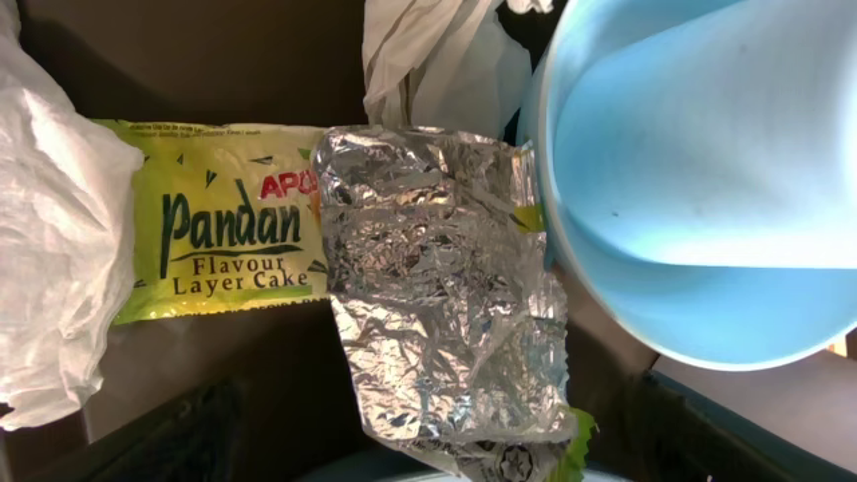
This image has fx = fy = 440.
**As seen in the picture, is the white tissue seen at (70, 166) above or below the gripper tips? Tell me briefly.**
In the picture, the white tissue seen at (70, 166) is above the gripper tips.

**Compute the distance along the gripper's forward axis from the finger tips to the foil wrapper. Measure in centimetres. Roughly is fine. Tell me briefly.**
Looks like 2 centimeters.

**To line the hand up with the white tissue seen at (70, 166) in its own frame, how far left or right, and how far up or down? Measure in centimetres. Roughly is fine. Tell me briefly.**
It's 8 centimeters left and 5 centimeters up.

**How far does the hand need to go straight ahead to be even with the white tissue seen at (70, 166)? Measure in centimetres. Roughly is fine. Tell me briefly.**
It's 2 centimeters.

